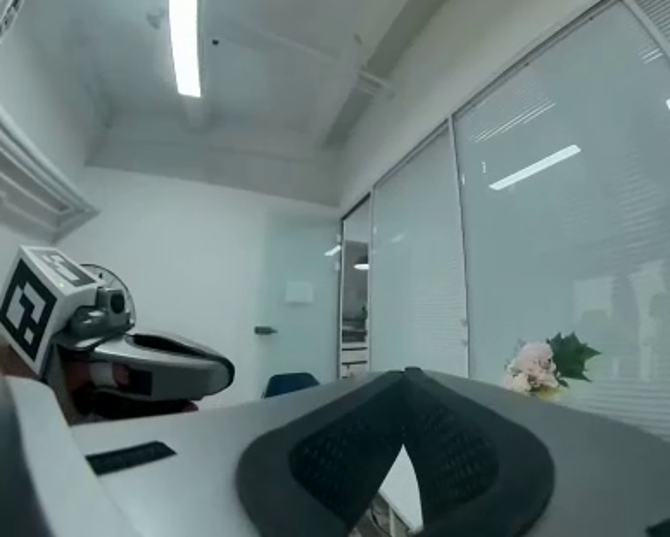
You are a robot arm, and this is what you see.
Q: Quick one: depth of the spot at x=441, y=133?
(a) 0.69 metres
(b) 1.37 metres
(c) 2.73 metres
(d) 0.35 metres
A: b
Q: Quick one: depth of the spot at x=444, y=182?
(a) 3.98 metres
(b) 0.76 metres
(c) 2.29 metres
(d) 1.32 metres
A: d
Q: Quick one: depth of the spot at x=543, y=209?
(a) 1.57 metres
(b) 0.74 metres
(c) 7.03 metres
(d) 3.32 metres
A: b
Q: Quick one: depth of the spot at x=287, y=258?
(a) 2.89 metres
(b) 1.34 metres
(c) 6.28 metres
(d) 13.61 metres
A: a
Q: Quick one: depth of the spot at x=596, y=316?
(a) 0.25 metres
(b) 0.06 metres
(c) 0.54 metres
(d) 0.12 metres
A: c
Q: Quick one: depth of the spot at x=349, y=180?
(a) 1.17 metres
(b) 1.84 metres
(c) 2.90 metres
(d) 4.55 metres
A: c
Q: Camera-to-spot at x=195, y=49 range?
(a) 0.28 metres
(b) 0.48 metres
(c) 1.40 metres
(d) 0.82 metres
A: c
